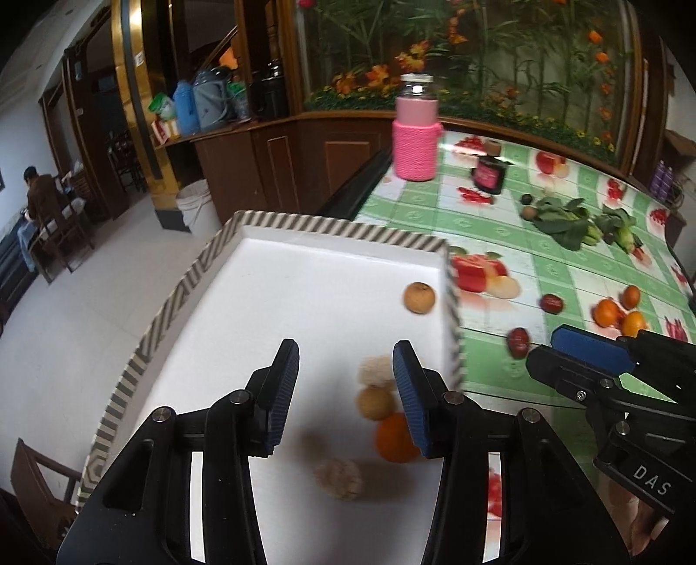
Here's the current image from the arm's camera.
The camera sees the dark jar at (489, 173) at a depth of 377 mm.
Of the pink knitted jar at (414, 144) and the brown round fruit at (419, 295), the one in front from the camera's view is the brown round fruit.
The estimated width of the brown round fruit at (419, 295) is 28 mm.
